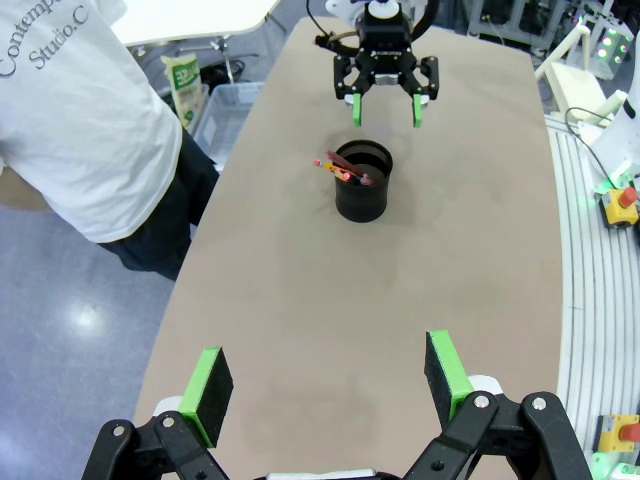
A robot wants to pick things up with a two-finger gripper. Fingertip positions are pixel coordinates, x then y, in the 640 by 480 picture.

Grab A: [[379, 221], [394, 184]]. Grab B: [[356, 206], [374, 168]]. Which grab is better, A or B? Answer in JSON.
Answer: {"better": "B", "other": "slips"}

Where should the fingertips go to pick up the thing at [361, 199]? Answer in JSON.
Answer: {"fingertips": [[318, 186], [378, 171]]}

